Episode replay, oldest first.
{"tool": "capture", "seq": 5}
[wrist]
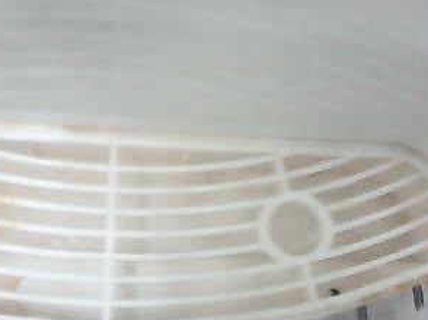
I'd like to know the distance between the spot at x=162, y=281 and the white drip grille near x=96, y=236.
2.5 cm
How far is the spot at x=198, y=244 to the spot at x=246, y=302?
2.3 cm
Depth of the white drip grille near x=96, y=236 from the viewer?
20.7 cm
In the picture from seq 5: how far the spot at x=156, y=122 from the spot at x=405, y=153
8.5 cm
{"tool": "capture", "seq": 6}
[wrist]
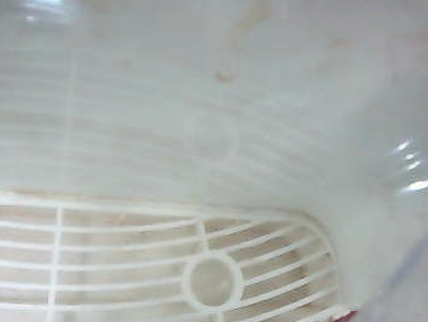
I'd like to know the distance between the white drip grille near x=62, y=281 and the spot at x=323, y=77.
13.0 cm
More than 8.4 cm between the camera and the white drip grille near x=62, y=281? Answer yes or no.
yes
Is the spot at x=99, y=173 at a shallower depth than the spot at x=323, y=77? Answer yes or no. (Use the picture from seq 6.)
no
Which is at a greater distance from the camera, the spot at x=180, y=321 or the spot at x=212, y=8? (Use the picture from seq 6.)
the spot at x=180, y=321
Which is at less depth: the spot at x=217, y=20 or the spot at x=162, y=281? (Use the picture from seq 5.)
the spot at x=217, y=20
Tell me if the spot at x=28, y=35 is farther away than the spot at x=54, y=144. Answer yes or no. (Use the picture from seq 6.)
no
